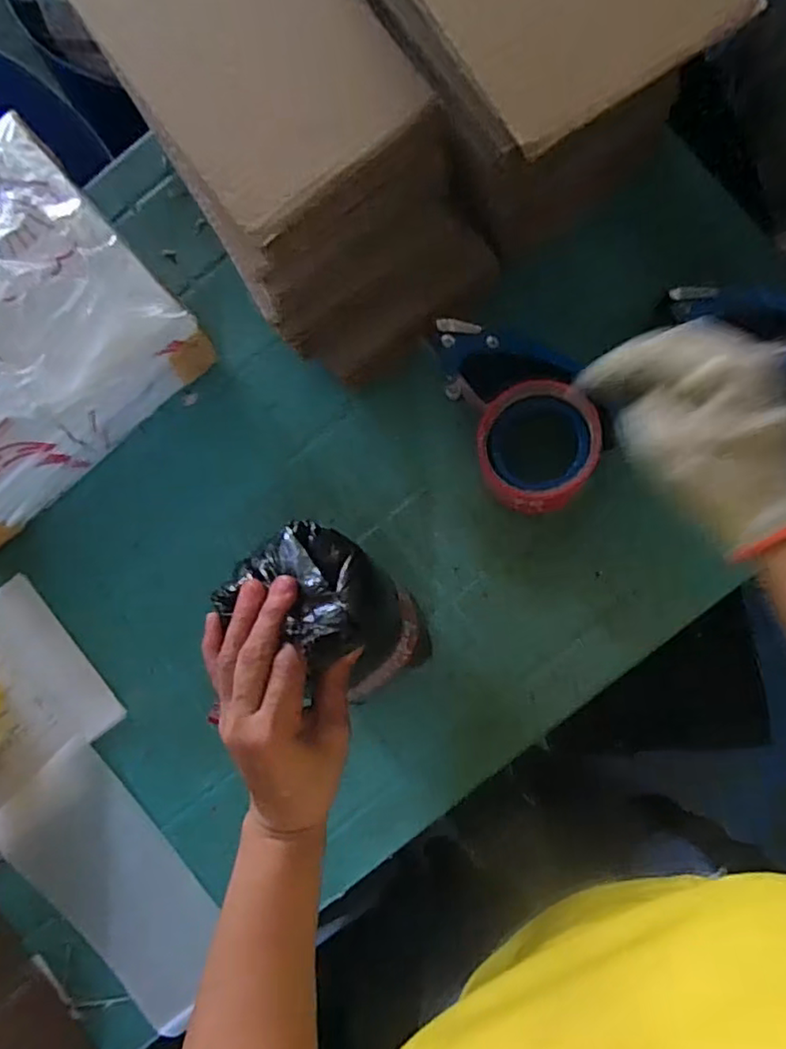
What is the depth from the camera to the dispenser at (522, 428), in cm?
48.7
